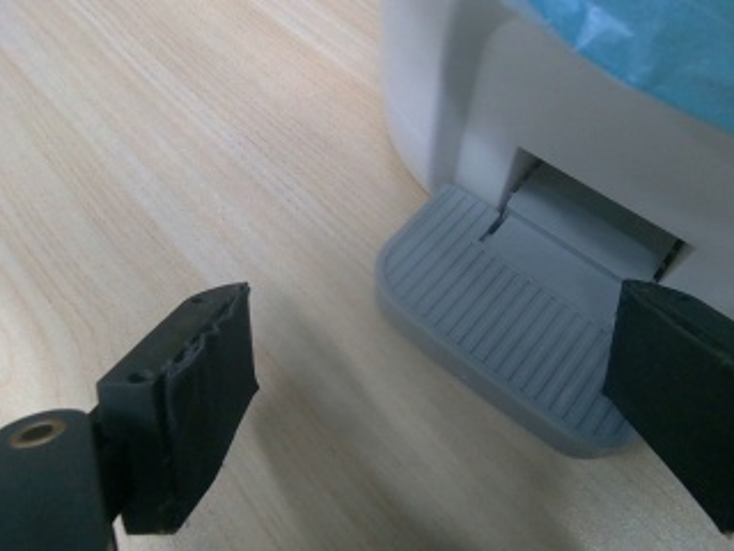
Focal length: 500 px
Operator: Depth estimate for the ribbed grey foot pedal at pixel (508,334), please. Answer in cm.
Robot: 11.2 cm
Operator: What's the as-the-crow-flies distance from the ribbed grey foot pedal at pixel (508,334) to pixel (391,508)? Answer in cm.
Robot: 4.5 cm
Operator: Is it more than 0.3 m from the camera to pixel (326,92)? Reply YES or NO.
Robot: NO
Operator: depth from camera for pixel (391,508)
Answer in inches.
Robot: 4.1 in
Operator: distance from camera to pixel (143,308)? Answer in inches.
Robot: 5.0 in
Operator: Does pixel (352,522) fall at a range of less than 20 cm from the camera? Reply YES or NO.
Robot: YES
